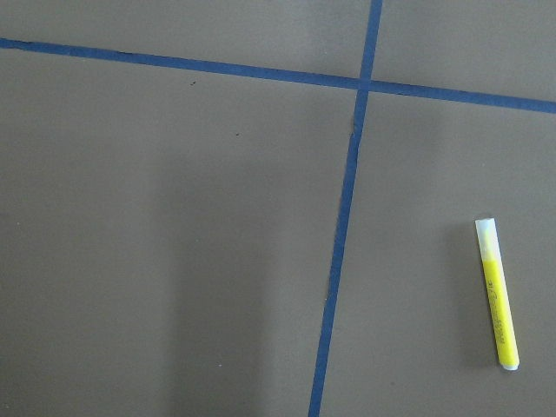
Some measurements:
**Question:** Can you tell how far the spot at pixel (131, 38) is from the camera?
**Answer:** 38.7 centimetres

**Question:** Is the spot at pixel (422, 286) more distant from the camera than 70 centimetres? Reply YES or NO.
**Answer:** NO

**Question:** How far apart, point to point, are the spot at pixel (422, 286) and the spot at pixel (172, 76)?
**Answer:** 30.5 centimetres

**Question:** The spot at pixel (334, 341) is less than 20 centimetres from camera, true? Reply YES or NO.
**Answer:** NO

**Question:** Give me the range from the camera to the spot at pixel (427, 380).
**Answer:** 36.4 centimetres

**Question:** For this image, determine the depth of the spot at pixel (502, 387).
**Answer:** 35.9 centimetres

